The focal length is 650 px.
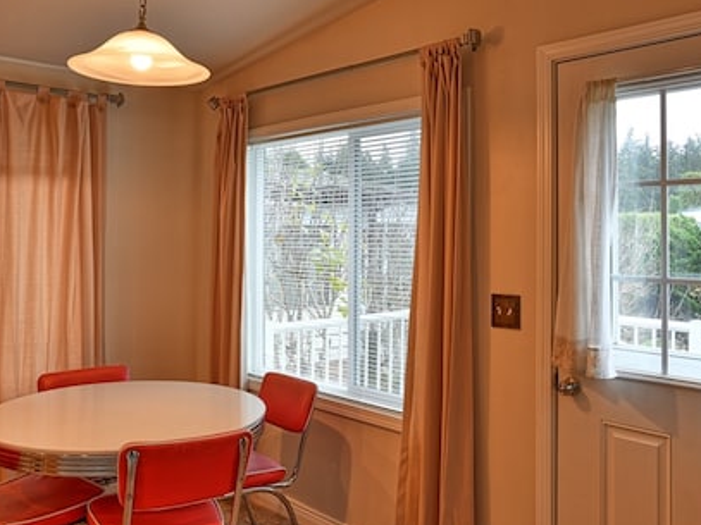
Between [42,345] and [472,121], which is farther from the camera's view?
[42,345]

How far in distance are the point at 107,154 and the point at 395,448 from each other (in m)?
2.33

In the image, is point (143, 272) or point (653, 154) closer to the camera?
point (653, 154)

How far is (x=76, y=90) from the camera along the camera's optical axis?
3.56m

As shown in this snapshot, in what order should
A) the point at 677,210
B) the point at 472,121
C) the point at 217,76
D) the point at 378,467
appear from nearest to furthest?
1. the point at 677,210
2. the point at 472,121
3. the point at 378,467
4. the point at 217,76

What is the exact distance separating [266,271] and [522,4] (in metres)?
2.02

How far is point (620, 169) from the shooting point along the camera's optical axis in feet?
7.22

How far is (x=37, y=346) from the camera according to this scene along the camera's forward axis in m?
3.42

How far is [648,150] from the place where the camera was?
7.02 feet

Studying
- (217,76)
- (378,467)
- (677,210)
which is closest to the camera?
(677,210)

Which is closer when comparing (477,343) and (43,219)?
(477,343)

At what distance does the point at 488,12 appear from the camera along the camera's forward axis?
8.31 feet

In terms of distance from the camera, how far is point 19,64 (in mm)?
3425

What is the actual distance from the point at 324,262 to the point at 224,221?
675 mm

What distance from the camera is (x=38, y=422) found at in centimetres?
245

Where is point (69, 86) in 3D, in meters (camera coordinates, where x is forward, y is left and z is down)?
(3.63, 1.60, -1.00)

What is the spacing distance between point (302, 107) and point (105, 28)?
1.04 meters

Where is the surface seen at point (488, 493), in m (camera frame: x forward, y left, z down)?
(2.58, -0.53, 0.89)

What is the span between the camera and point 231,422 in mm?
2516

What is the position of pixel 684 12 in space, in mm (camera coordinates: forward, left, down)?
(2035, -1053, -789)

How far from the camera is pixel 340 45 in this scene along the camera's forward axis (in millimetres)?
3130

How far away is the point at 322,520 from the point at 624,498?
5.18ft

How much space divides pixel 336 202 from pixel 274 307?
30.4 inches
